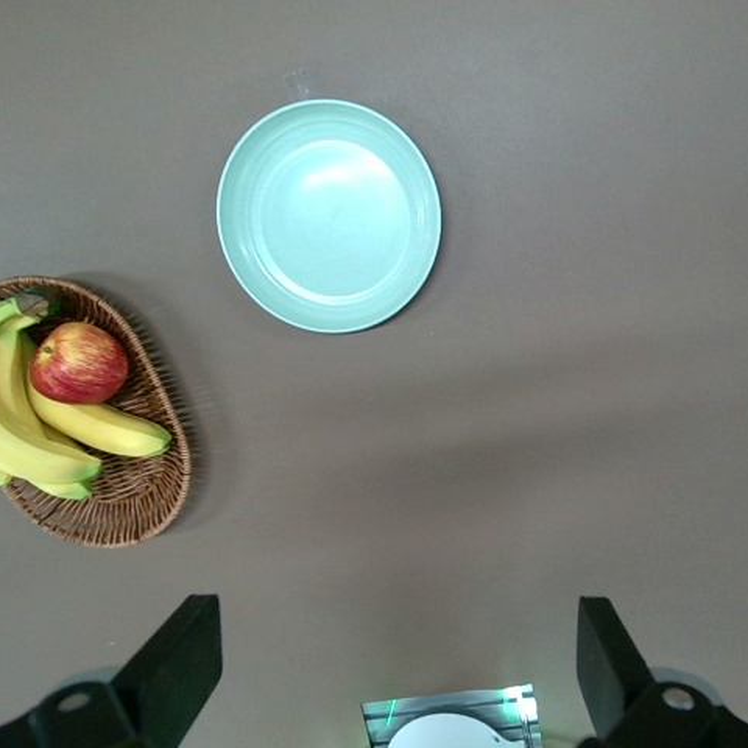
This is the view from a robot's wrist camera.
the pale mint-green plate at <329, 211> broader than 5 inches yes
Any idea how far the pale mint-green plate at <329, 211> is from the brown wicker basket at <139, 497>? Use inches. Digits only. 14.0
